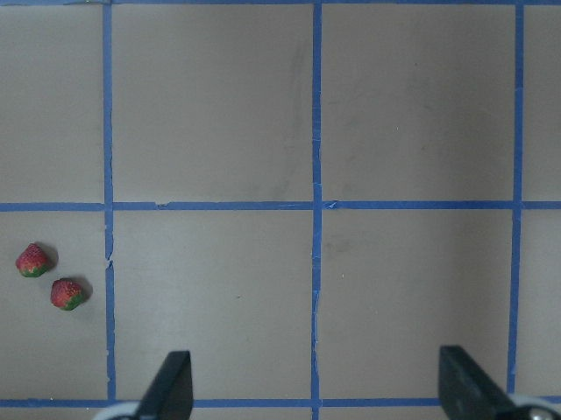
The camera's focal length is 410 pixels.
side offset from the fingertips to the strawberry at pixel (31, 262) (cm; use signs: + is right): -29.2
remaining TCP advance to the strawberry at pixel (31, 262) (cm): 28.4
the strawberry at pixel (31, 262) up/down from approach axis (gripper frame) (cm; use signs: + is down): 2.9
